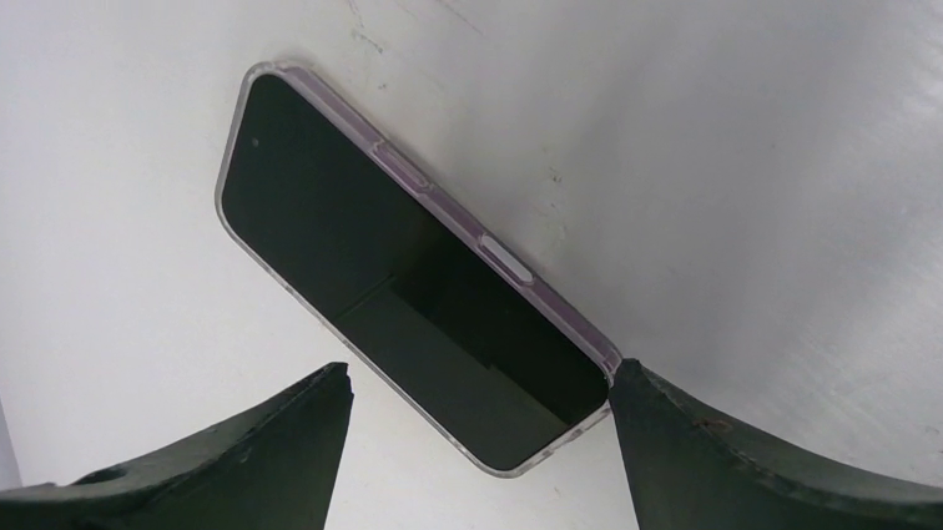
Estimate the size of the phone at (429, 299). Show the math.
Physical size ≈ 16.2 cm
Edge pixels: (234, 121), (577, 434)
Apparent size = √((577 - 234)² + (434 - 121)²) = 464 px
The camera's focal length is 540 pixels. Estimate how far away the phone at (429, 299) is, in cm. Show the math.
Depth = focal length × physical size / apparent size = 540 × 16.2 / 464 = 18.9 cm
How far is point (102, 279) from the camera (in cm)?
30.5
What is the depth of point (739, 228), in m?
0.130
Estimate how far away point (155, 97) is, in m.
0.212
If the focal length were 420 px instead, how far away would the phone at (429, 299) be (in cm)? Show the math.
Depth = focal length × physical size / apparent size = 420 × 16.2 / 464 = 14.7 cm
